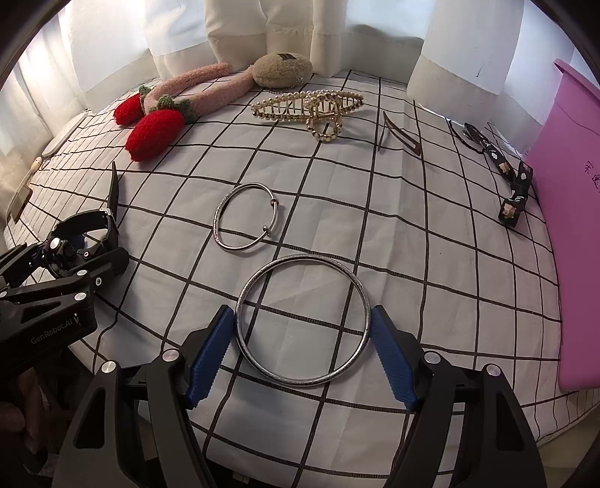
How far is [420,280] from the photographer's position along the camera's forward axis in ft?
0.42

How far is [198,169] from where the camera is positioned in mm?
171

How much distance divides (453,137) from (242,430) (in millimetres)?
330

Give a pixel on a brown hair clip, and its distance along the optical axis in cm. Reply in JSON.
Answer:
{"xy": [398, 137], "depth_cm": 18.8}

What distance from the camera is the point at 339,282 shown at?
0.13 meters

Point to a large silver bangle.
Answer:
(263, 370)

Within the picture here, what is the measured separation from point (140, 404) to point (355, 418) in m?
0.13

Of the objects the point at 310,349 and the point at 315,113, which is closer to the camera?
the point at 310,349

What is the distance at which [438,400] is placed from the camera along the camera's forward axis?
0.05 meters

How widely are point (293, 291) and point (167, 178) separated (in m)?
0.15

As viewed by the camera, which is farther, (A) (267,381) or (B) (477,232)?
(B) (477,232)

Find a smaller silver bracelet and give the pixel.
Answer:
[225,240]

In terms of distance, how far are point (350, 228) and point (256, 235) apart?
0.06 metres

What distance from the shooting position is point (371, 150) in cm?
17.8

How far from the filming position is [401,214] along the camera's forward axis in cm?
14.9

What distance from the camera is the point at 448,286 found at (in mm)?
127

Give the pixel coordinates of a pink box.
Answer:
(570, 225)

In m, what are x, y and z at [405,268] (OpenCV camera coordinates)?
(0.064, 0.008, 0.132)

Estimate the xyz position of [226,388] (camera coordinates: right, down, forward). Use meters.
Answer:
(-0.039, 0.070, 0.102)

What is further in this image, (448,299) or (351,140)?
(351,140)

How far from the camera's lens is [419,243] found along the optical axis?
0.14m
